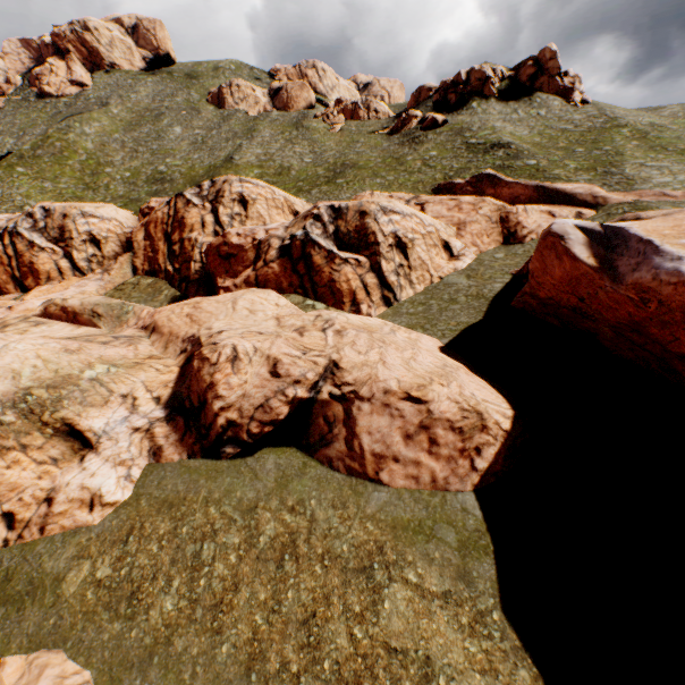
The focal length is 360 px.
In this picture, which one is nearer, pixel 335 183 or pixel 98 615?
pixel 98 615

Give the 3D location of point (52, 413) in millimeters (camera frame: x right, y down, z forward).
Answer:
(-12249, 3013, 15495)

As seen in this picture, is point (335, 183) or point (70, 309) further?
point (335, 183)

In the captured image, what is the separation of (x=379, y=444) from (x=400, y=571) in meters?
4.37

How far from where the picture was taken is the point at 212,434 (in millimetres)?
15751

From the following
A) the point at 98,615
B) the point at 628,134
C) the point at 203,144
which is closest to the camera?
the point at 98,615

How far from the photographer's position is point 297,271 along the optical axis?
24902 mm

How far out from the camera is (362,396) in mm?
14940

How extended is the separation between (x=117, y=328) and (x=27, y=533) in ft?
50.3

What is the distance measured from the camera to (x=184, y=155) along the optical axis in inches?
2584

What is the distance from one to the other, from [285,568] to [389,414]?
254 inches

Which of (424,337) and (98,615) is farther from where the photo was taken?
(424,337)

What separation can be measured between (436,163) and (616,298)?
136 ft

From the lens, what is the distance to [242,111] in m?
80.4

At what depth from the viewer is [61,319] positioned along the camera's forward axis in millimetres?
26364

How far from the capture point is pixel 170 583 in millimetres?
11869

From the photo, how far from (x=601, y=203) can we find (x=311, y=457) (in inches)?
1255

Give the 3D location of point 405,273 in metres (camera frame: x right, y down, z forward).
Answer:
(4.42, -4.78, 25.44)

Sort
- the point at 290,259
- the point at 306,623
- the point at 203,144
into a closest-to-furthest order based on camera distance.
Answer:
the point at 306,623, the point at 290,259, the point at 203,144

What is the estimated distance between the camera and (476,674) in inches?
350

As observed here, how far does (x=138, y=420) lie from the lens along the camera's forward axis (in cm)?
1635

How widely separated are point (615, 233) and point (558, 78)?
63.8 metres

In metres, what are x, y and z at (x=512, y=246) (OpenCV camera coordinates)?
(13.44, -7.56, 28.68)
